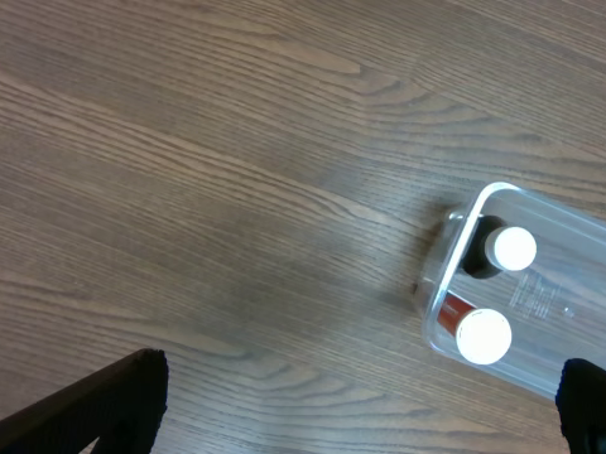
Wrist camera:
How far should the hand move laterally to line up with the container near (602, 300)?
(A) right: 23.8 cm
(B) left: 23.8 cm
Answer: (A)
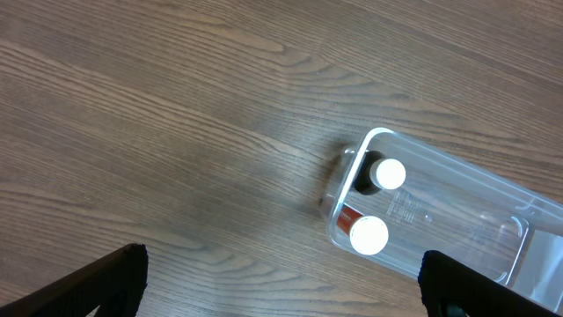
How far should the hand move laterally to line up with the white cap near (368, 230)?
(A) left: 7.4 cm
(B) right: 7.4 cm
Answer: (B)
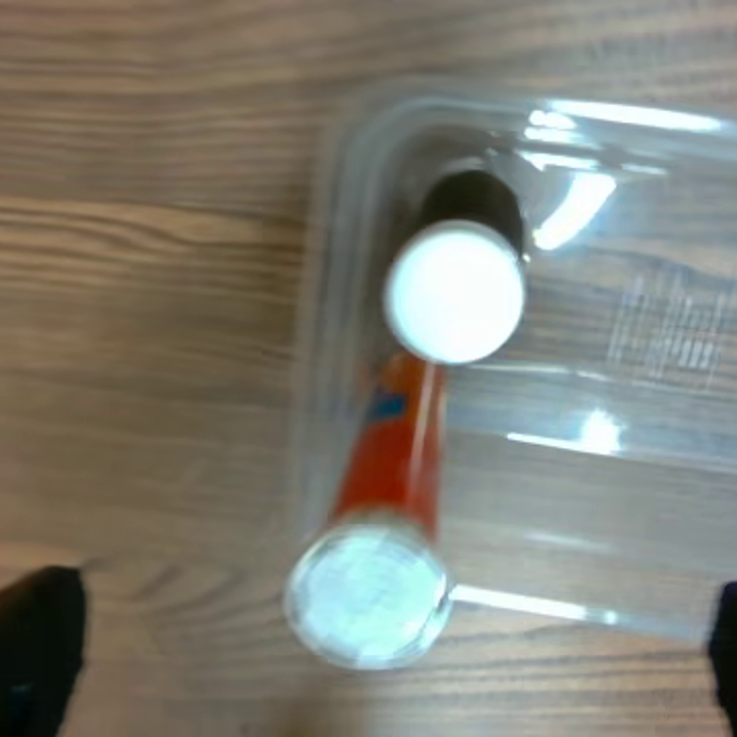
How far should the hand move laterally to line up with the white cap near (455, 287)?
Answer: right: 1.4 cm
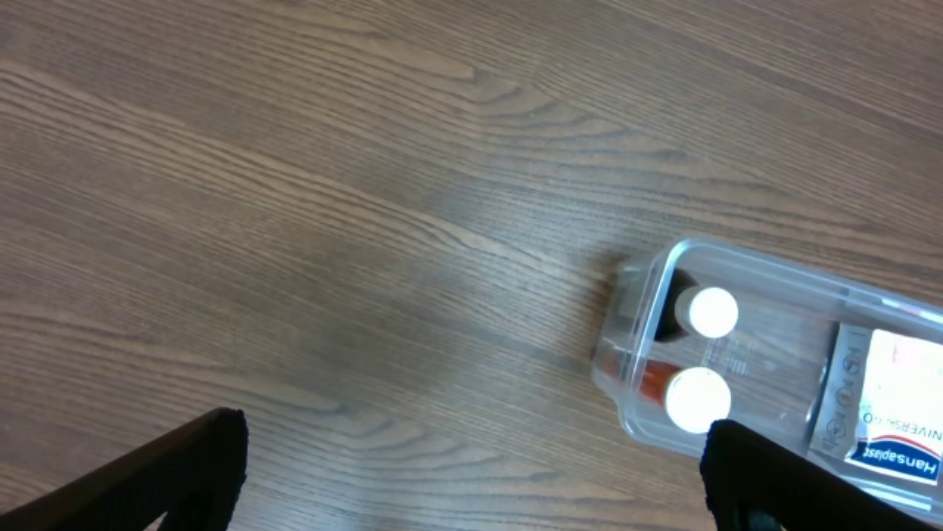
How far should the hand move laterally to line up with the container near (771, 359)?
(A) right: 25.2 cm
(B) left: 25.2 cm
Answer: (A)
